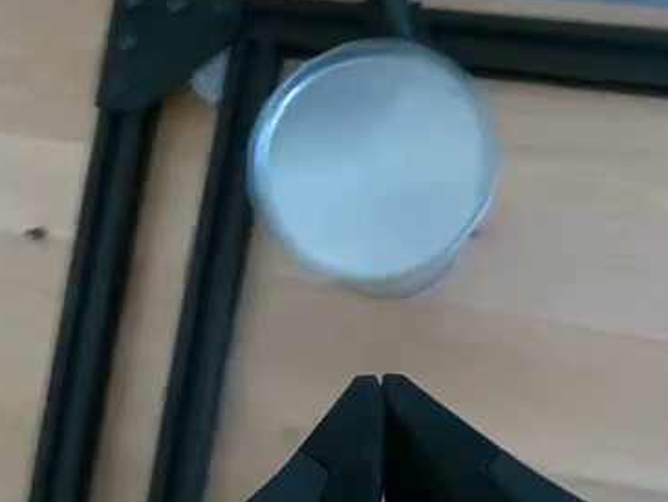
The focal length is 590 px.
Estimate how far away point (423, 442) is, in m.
0.077
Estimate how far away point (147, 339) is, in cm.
27.6
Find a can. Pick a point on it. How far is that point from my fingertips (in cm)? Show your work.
Where the fingertips would meet: at (373, 400), depth ≈ 11.0 cm
Can: at (372, 154), depth ≈ 16.9 cm
Forward = object depth − fingertip depth = 16.9 − 11.0 = 5.9 cm
Right of the fingertips ≈ 0.5 cm
Down from the fingertips ≈ -6.0 cm
Straight-line distance = √(forward² + right² + down²) = √(5.9² + 0.5² + (-6.0)²) = 8.4 cm
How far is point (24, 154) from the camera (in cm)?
29.1
